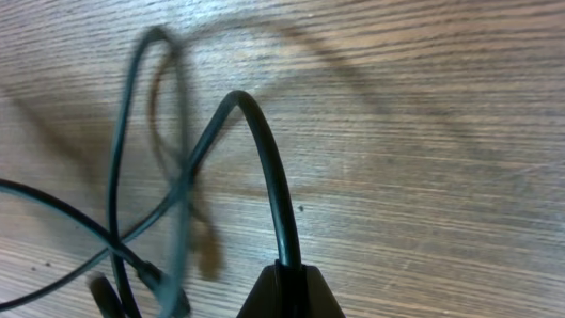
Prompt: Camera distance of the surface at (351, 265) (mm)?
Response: Around 174 mm.

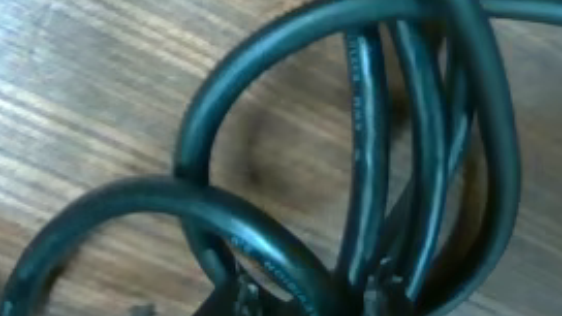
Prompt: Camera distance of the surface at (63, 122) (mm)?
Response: Around 116 mm.

